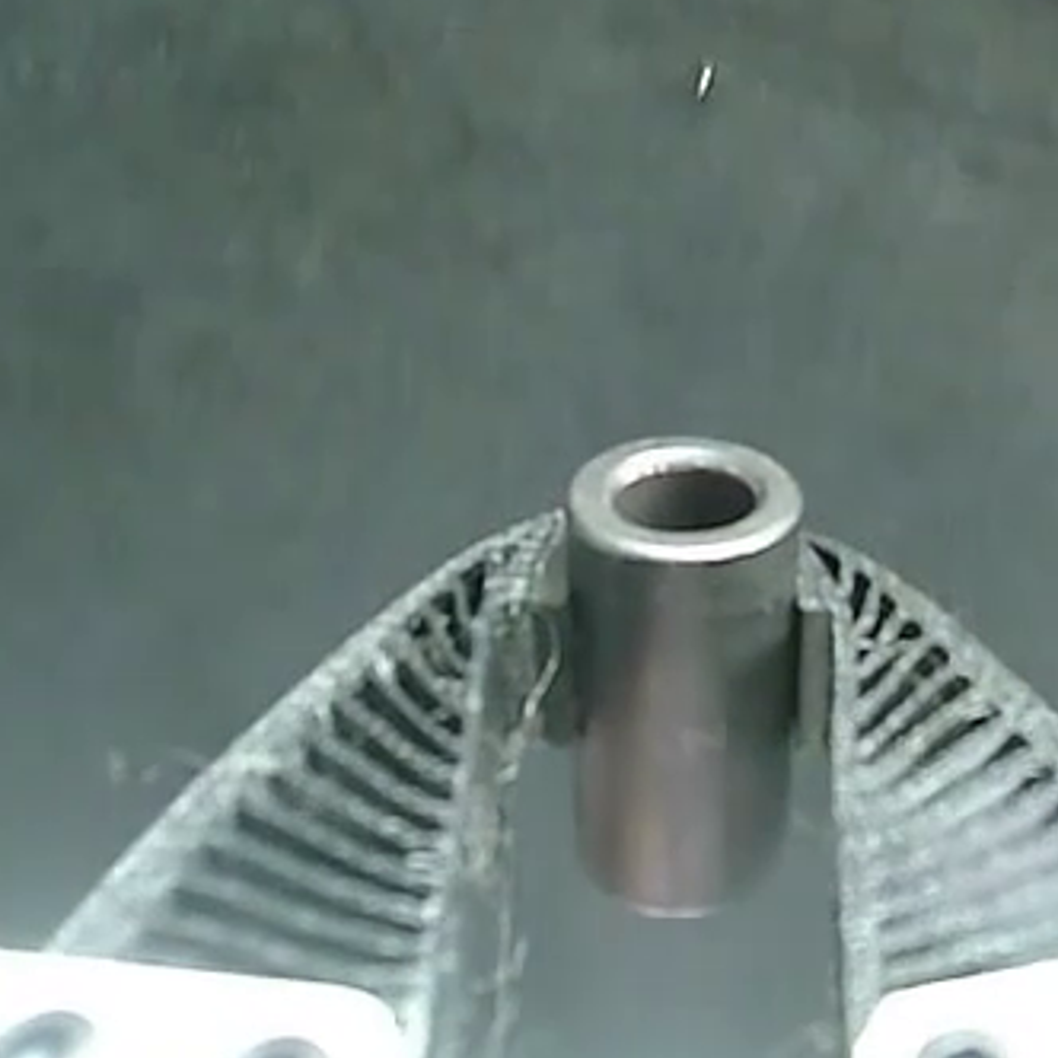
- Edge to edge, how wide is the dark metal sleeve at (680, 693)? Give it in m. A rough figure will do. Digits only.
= 0.02
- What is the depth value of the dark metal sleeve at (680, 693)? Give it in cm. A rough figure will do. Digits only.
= 12
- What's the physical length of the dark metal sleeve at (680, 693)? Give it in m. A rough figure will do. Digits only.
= 0.04
